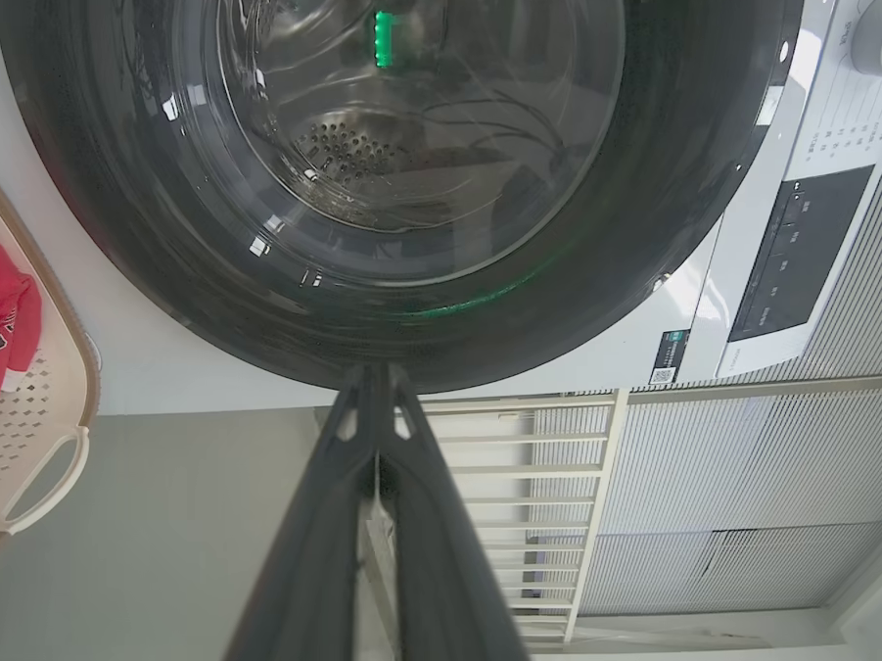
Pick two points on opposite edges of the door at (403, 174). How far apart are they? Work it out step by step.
True size ≈ 45.3 cm
Endpoints: (53, 174), (745, 174)
Apparent size = 745 - 53 = 692 px
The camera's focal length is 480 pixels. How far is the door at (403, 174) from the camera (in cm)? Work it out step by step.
Depth = focal length × true size / apparent size = 480 × 45.3 / 692 = 31.4 cm
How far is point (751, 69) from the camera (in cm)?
25.7
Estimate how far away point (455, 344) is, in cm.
38.4
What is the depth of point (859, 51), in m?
0.281
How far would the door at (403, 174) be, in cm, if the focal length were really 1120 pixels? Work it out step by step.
Depth = focal length × true size / apparent size = 1120 × 45.3 / 692 = 73.3 cm
